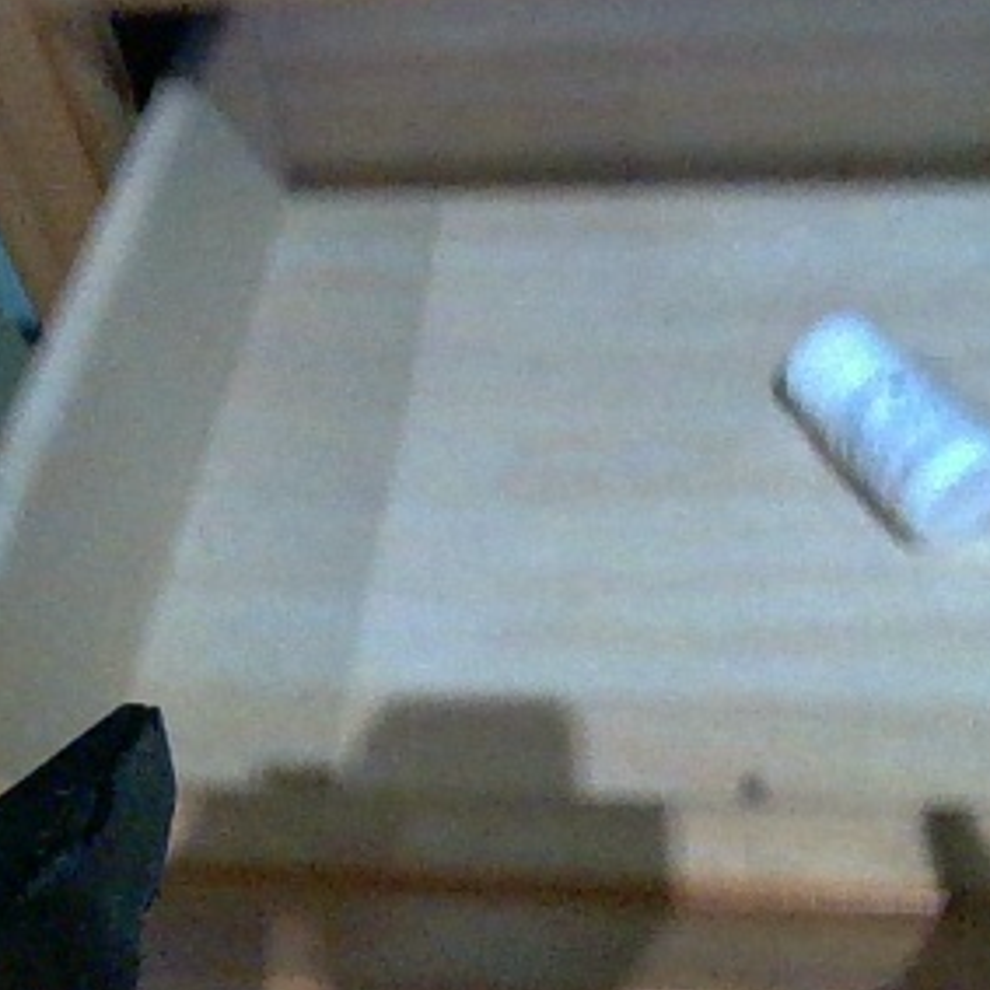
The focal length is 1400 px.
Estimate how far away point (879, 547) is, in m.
0.342
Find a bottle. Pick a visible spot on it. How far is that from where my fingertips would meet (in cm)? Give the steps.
Where the fingertips would meet: at (719, 769), depth ≈ 10.2 cm
Bottle: at (900, 425), depth ≈ 33.5 cm
Forward = object depth − fingertip depth = 33.5 − 10.2 = 23.3 cm
Right of the fingertips ≈ 6.4 cm
Down from the fingertips ≈ -3.3 cm
Straight-line distance = √(forward² + right² + down²) = √(23.3² + 6.4² + (-3.3)²) = 24.4 cm
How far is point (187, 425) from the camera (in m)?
0.356
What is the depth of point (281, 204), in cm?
42.9
